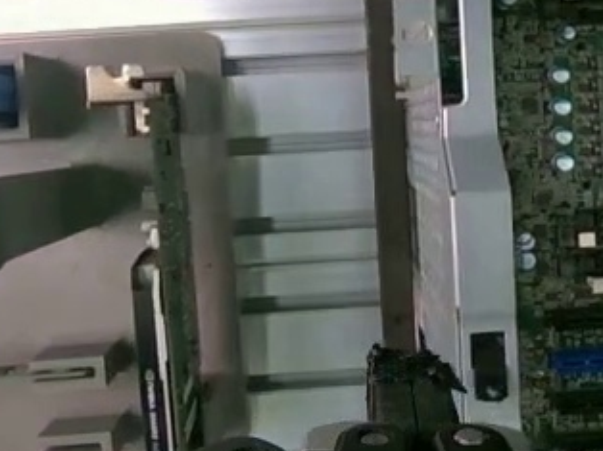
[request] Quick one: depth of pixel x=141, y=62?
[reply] 37.2 centimetres.
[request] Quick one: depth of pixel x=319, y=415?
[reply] 39.6 centimetres.
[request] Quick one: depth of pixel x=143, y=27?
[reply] 37.5 centimetres.
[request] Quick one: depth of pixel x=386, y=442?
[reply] 11.0 centimetres.
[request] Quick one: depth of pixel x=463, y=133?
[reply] 21.8 centimetres.
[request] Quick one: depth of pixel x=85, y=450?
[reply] 37.7 centimetres.
